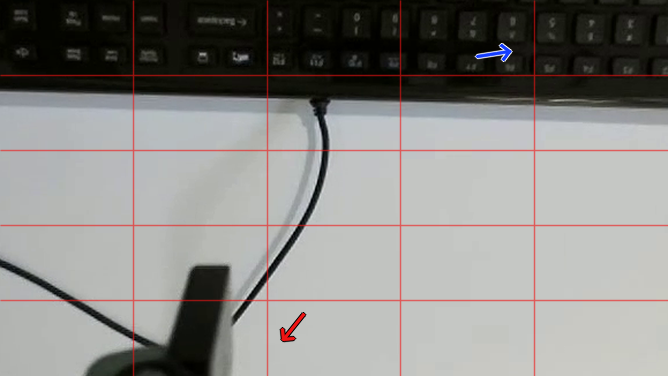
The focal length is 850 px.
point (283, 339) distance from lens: 48 centimetres
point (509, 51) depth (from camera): 42 centimetres
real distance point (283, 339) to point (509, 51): 20 centimetres
